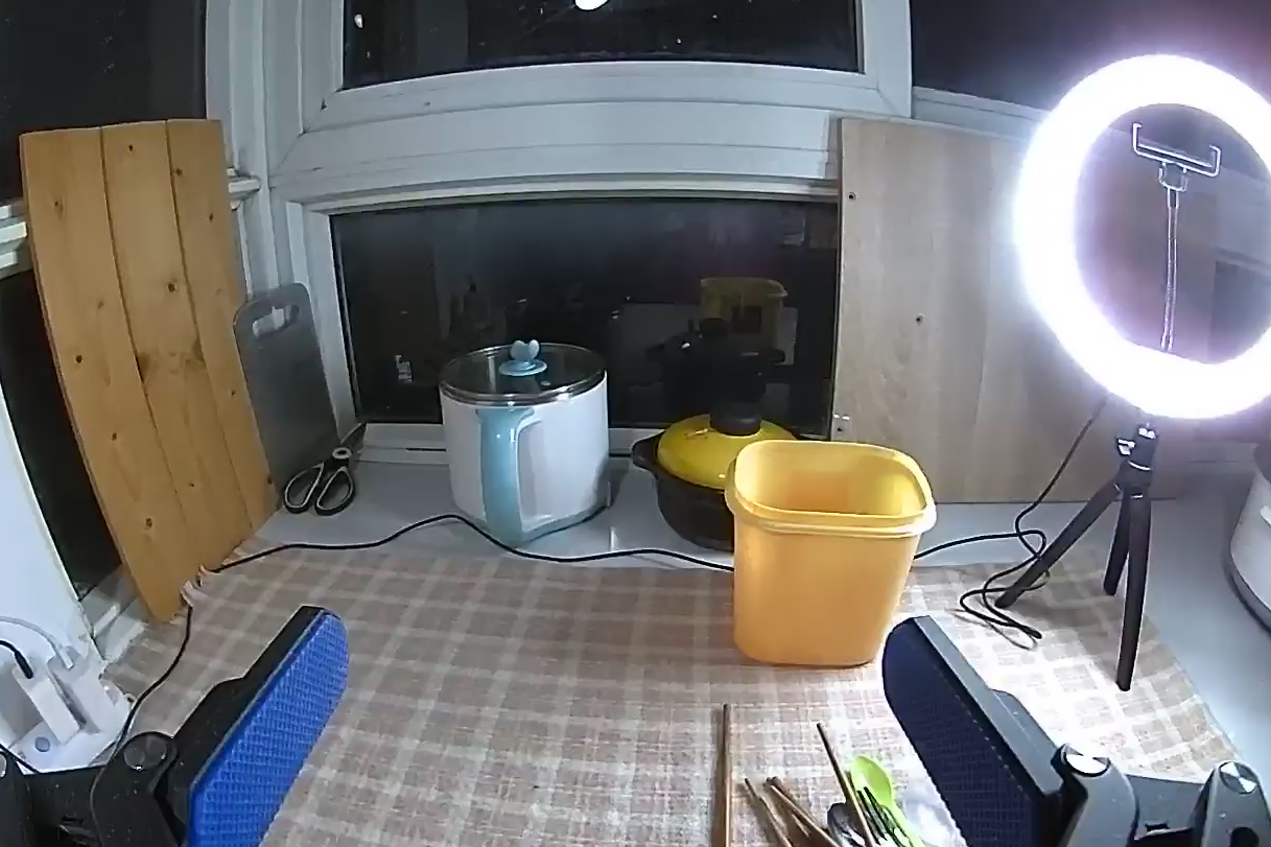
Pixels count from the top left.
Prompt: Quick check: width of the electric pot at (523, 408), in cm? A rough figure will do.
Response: Close to 15 cm.

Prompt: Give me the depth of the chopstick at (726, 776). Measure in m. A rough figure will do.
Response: 0.36 m, roughly.

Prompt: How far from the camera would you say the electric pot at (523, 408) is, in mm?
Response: Looks like 564 mm.

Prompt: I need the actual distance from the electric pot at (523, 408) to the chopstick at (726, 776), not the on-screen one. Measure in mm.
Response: roughly 347 mm

